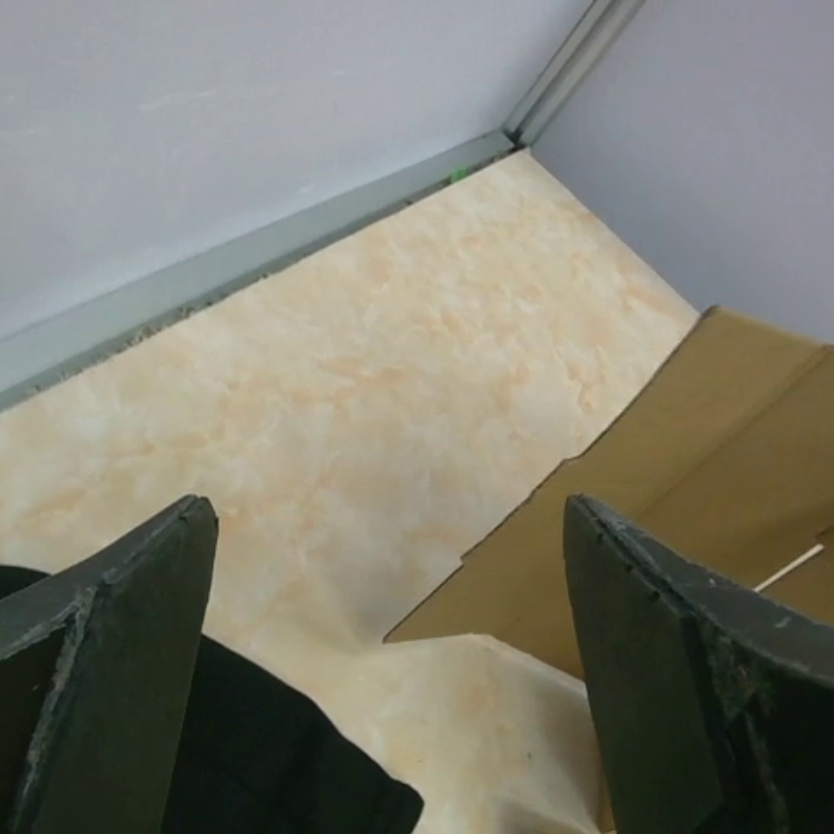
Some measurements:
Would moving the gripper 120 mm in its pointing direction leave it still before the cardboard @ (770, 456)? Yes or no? No.
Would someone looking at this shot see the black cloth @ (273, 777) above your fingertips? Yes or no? No.
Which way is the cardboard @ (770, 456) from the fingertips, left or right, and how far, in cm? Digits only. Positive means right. 12.6
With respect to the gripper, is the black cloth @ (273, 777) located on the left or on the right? left
